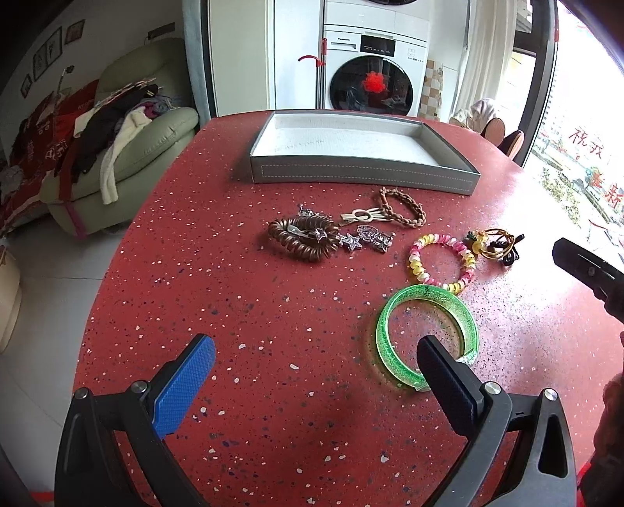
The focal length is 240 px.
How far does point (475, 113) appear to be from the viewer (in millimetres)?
800

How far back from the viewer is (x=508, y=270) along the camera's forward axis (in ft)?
0.62

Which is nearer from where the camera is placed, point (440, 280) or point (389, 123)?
point (440, 280)

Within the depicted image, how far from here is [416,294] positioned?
0.524ft

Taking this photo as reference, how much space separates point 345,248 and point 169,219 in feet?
0.62

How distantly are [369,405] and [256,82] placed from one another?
117.0cm

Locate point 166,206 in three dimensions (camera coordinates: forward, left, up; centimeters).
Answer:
(24.2, 17.7, 7.2)

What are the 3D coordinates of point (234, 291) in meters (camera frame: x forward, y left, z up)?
(0.169, 0.058, -0.018)

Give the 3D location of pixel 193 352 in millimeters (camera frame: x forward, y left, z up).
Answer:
(88, 51, -37)

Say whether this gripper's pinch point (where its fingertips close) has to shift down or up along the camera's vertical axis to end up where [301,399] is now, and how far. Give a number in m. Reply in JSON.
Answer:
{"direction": "down", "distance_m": 0.041}

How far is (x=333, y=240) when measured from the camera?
182 millimetres

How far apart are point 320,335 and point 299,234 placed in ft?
0.28

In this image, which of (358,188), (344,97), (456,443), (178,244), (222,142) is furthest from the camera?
(344,97)

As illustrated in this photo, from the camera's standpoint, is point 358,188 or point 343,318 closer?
point 343,318

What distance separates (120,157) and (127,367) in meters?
0.98

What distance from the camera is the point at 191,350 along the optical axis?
0.291ft

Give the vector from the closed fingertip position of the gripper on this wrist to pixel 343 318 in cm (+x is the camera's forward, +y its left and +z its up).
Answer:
(2.6, -1.9, 0.0)

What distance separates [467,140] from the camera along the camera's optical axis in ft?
1.46

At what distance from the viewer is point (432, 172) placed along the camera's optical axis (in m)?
0.24

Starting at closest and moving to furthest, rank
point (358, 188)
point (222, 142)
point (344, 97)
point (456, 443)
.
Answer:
point (456, 443), point (358, 188), point (222, 142), point (344, 97)

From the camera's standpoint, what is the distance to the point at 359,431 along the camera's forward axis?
0.362 ft

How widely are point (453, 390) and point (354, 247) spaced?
142 mm

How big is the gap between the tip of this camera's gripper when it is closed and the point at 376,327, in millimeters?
45

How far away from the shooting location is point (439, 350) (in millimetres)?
87

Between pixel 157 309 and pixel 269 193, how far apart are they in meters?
0.16

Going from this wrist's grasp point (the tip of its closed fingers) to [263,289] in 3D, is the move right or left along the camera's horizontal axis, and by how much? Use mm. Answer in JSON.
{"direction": "left", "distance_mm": 37}

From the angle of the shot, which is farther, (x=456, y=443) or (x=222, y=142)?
(x=222, y=142)
